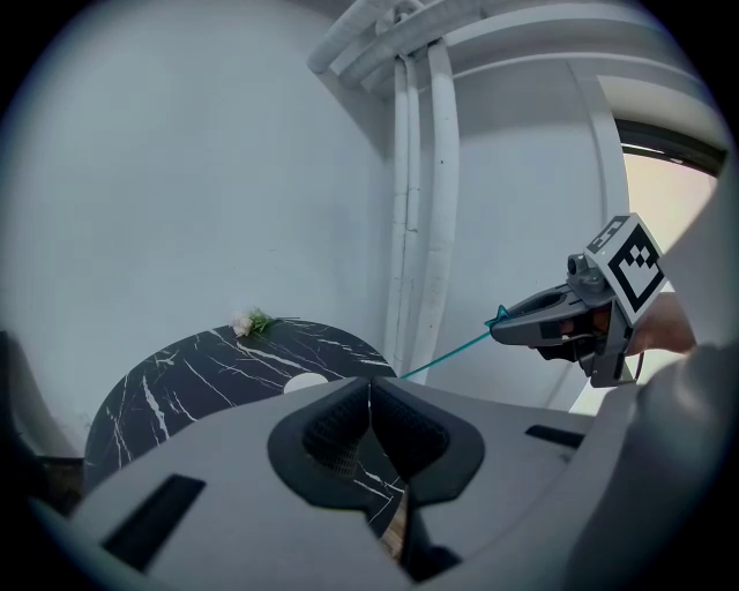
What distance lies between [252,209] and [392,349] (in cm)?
92.4

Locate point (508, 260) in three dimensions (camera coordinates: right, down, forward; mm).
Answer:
(578, -144, 610)

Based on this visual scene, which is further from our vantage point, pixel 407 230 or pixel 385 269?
pixel 385 269

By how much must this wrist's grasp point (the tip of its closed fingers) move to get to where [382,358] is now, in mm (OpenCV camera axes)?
(30, 139, 396)

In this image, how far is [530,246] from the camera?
535mm

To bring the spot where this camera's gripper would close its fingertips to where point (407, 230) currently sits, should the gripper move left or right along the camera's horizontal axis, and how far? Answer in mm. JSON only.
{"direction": "right", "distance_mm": 144}

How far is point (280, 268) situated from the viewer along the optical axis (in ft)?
2.453

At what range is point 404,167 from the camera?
2.072 ft

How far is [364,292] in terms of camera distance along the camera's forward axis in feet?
3.686

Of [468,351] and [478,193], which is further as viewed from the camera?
[468,351]

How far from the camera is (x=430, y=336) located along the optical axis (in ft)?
2.270

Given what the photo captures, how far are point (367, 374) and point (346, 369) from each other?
0.059m

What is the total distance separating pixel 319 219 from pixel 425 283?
0.596 m

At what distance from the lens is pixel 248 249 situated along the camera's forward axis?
0.640m

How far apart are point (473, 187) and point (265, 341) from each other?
107.0 centimetres

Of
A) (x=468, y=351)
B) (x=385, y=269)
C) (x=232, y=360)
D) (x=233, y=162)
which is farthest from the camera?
(x=385, y=269)

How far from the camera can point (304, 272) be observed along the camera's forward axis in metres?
0.831

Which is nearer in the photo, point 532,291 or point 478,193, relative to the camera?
point 532,291

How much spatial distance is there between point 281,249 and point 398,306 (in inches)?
23.68

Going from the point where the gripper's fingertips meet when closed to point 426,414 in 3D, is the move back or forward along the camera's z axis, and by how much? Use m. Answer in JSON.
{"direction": "back", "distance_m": 0.047}

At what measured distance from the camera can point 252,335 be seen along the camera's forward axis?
1.935 ft

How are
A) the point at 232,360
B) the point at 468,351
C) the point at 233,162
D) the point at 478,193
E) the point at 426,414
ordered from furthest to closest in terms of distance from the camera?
1. the point at 468,351
2. the point at 478,193
3. the point at 233,162
4. the point at 232,360
5. the point at 426,414

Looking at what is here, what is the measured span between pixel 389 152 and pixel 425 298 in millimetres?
966

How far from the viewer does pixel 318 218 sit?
2.657ft

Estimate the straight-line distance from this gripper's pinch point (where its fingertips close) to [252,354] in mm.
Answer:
547

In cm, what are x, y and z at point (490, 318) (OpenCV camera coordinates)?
(54.8, 10.7, 70.2)

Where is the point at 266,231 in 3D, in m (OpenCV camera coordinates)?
(-0.452, -0.276, 0.670)
